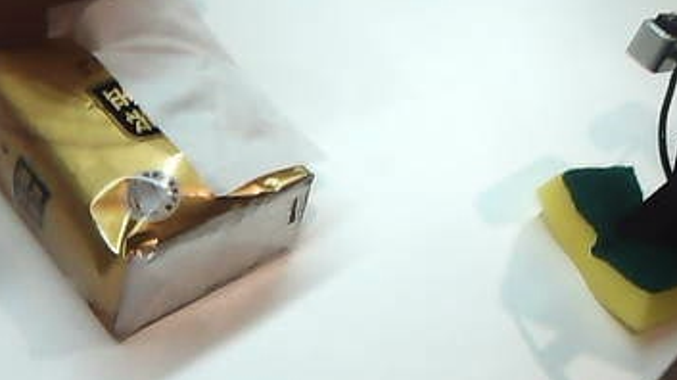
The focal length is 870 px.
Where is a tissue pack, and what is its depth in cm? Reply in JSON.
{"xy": [93, 177], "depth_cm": 36.8}
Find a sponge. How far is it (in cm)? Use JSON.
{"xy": [647, 283], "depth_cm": 47.0}
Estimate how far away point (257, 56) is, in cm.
54.6
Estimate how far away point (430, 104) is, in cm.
56.6
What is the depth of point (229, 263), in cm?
40.7
